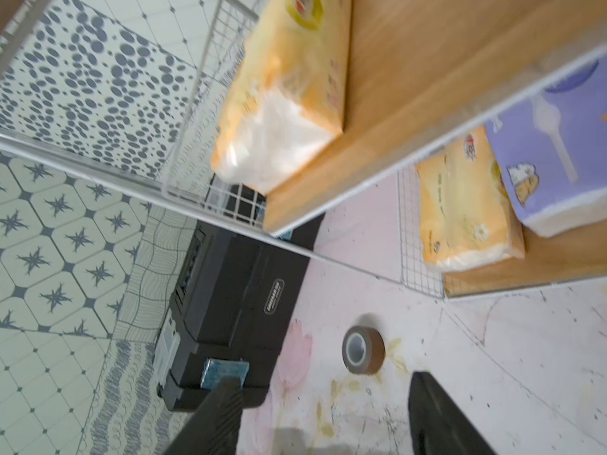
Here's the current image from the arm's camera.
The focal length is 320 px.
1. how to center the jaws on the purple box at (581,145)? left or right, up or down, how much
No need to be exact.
right 19 centimetres, then up 2 centimetres
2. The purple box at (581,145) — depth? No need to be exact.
24 centimetres
